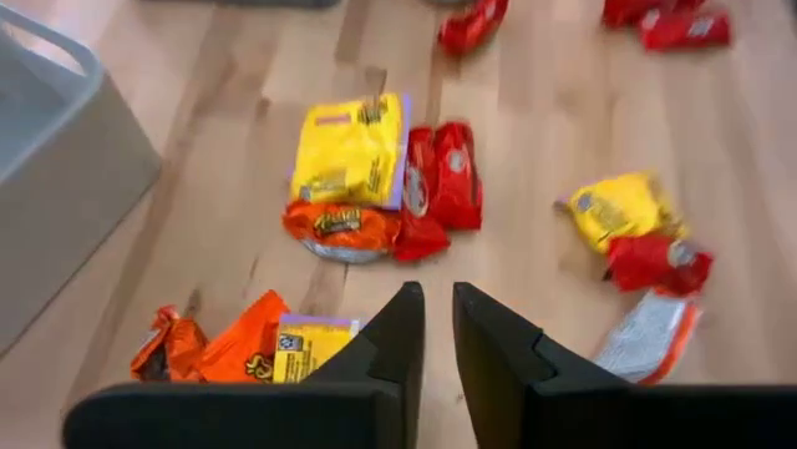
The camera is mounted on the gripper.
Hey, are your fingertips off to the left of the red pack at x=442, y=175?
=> yes
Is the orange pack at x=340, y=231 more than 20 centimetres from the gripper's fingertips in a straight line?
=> no
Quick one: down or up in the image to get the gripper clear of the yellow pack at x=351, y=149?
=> down
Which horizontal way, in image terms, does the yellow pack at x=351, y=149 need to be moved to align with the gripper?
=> right
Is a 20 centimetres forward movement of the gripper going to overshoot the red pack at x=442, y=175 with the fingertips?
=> yes
